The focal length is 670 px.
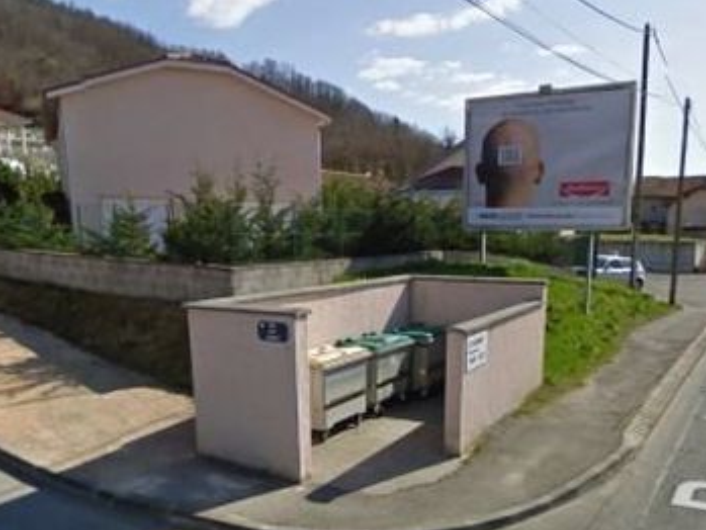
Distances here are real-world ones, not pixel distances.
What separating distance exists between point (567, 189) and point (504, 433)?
7981mm

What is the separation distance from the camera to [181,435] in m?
7.01

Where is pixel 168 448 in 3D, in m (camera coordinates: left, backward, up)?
(1.80, -6.67, -1.81)

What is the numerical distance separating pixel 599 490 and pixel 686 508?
725 mm

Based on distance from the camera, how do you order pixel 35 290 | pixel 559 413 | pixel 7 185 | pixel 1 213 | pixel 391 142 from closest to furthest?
1. pixel 559 413
2. pixel 35 290
3. pixel 1 213
4. pixel 7 185
5. pixel 391 142

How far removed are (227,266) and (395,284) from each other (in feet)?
8.43

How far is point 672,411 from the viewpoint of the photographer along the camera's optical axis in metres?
8.08

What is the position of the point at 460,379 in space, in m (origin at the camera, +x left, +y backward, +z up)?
(-1.01, -6.21, -1.08)

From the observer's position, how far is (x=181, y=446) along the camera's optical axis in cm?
671

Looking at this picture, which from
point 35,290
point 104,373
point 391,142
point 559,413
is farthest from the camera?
point 391,142

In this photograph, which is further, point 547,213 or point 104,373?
point 547,213

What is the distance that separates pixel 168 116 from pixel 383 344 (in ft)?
43.1

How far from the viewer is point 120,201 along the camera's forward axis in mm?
18022

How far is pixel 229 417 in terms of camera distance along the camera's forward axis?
6.17 m

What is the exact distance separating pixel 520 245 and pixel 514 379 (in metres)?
12.2

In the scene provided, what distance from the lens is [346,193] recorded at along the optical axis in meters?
15.7

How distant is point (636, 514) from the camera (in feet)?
16.8

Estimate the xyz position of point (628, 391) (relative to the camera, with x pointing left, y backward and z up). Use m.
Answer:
(-3.71, -8.74, -1.70)

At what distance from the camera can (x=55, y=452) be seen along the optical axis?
256 inches

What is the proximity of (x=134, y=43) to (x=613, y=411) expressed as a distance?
81384 mm

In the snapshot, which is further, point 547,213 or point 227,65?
point 227,65

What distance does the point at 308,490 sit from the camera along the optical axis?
559 centimetres

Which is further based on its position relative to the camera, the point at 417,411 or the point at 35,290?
the point at 35,290
